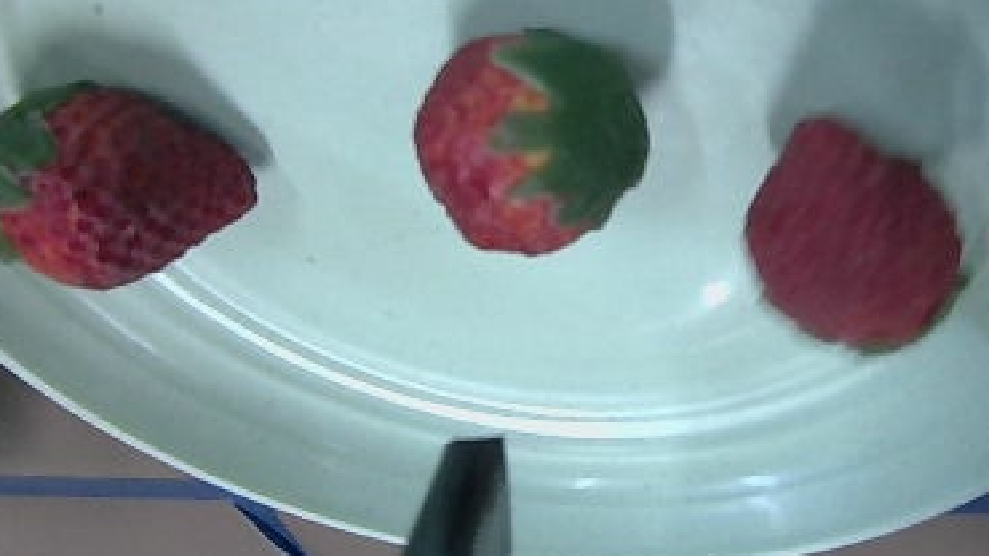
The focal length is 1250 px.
> distance camera the gripped strawberry @ (105, 185)
I need it in mm.
182
> Alignment to the gripped strawberry @ (105, 185), two components please: lateral and vertical. I need it in mm. Positive means left and down.
94, -33
